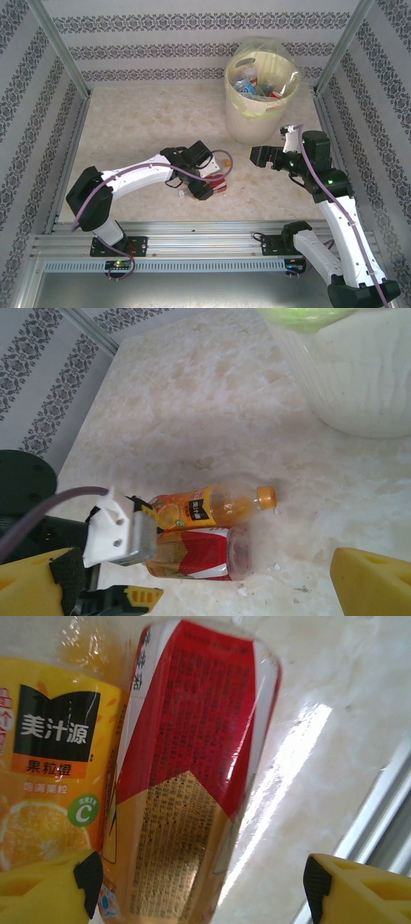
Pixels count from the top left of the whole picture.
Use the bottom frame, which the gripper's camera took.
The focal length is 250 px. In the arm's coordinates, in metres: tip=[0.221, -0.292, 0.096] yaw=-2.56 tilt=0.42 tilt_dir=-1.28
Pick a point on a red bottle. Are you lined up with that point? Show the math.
Red bottle: pixel (193, 776)
Going straight down, the gripper lands at: (199, 852)
Gap right in the image ~ -0.002 m
Gap up in the image ~ 0.033 m
Image right, in the arm's axes = (cos(yaw), sin(yaw)) = (cos(-2.56), sin(-2.56)) = (-0.836, -0.549)
Image up, in the arm's axes = (-sin(yaw), cos(yaw)) = (0.549, -0.836)
Move = gap right * image right + gap up * image up = -0.002 * (-0.836, -0.549) + 0.033 * (0.549, -0.836) = (0.020, -0.026) m
Target = tip + move = (0.221, -0.292) + (0.020, -0.026) = (0.241, -0.318) m
Length of the move = sqrt(0.020**2 + (-0.026)**2) = 0.033 m
Lined up (within 0.02 m)? 0.033 >= 0.02, so no
